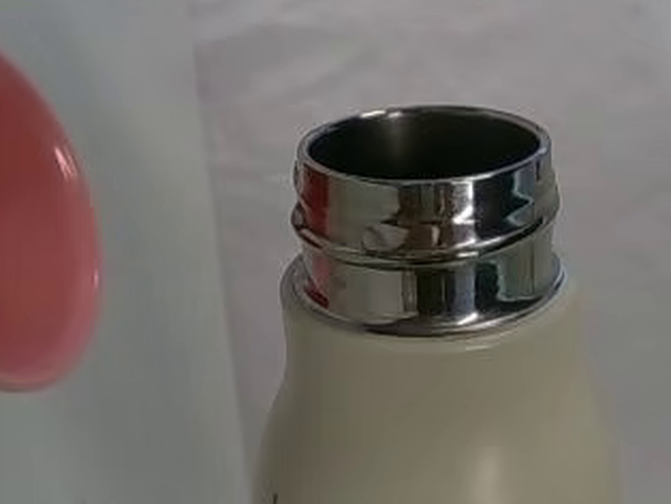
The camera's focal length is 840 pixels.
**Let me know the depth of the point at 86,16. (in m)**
Approximately 0.405 m

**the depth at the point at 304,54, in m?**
Approximately 0.591 m

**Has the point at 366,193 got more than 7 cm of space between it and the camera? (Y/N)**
Y

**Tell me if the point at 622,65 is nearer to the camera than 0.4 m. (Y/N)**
N

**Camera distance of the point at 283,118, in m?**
Approximately 0.582 m

